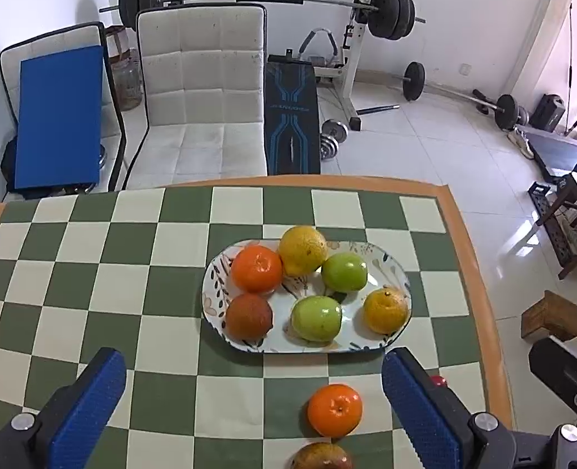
Operator: Give a pixel on an oval patterned plate, and its distance along the optical axis in millimeters.
Robot: (397, 266), 467mm
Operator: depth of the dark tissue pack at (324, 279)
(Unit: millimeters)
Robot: not in frame
Operator: The yellow citrus at (303, 250) — depth? (Unit: millimeters)
Robot: 413mm
Operator: From the camera's point of view, is the spot at pixel (178, 110) more than 800mm away? Answer yes or no.
Robot: yes
Operator: At which pixel can you see the green-and-cream checkered table, and how far away, in millimeters?
Robot: (95, 299), 410mm
Operator: Can you tell how far the spot at pixel (248, 433) is from the camera? (Unit: millimeters)
Robot: 343mm
Operator: Is the brownish apple at (320, 468) more than 500mm from where the picture was taken? Answer yes or no.
Robot: no
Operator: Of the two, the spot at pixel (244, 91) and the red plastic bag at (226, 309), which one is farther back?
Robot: not in this picture
